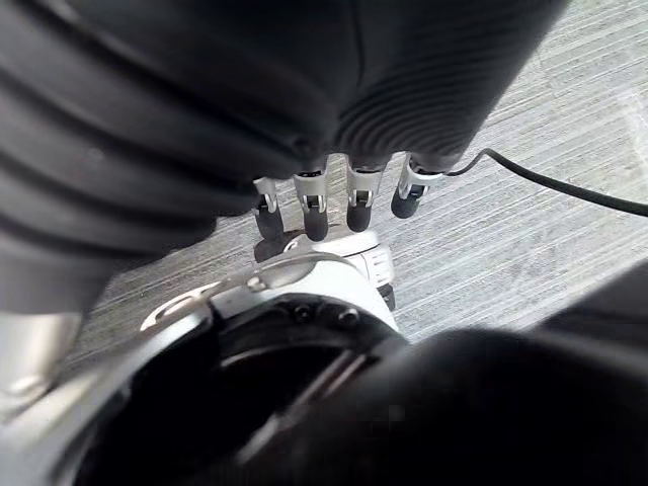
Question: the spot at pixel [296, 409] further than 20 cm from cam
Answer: no

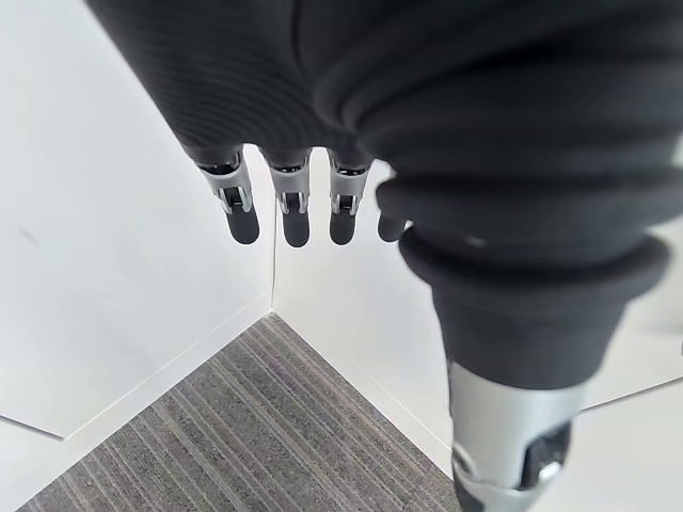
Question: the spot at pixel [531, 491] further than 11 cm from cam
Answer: no

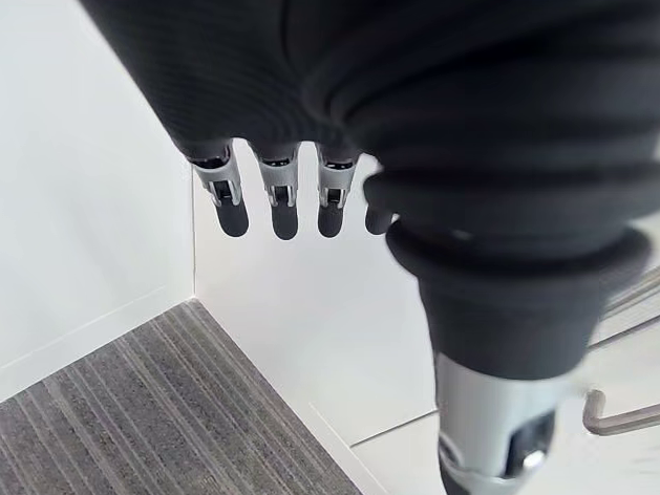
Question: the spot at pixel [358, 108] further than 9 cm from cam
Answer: no

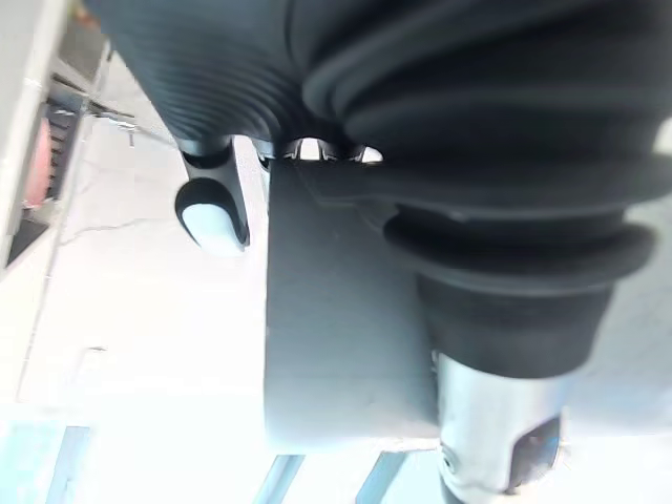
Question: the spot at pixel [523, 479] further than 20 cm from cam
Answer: no

